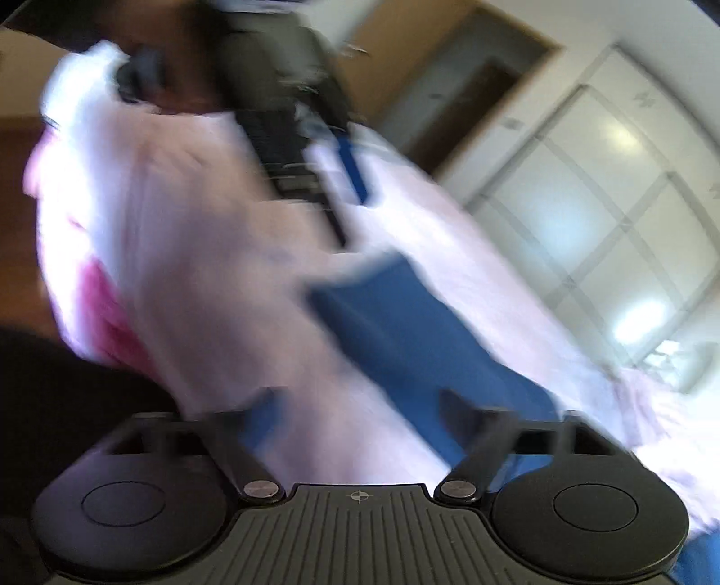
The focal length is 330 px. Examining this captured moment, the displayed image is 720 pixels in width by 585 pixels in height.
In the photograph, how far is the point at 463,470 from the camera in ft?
0.21

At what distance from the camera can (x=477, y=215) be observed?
2258 millimetres

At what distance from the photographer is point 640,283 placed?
175.5 cm

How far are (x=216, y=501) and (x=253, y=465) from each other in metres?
0.01

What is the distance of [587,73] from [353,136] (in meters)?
2.70

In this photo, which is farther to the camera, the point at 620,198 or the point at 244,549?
the point at 620,198

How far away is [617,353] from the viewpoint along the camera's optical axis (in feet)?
6.23

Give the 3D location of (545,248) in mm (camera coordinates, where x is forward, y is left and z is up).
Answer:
(2083, -1285, 456)

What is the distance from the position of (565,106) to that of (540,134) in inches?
12.74

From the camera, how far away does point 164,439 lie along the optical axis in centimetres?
6.8

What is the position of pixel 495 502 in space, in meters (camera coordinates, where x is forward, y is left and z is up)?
(0.052, -0.025, -0.036)

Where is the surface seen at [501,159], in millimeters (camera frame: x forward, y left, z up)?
(2069, -983, 1102)

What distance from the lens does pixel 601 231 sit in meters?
1.84

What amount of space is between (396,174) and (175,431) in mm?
903

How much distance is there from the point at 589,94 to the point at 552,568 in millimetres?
2758

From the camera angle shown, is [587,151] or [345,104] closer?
[345,104]

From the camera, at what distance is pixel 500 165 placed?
6.833 ft

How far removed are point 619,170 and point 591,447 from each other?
8.433ft

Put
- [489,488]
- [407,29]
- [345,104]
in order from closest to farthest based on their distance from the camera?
[489,488], [345,104], [407,29]

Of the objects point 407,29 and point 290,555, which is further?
point 407,29

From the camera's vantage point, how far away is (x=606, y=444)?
65 mm

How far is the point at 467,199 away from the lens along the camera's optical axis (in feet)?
7.42

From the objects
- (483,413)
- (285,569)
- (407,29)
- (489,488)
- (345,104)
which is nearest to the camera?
(285,569)
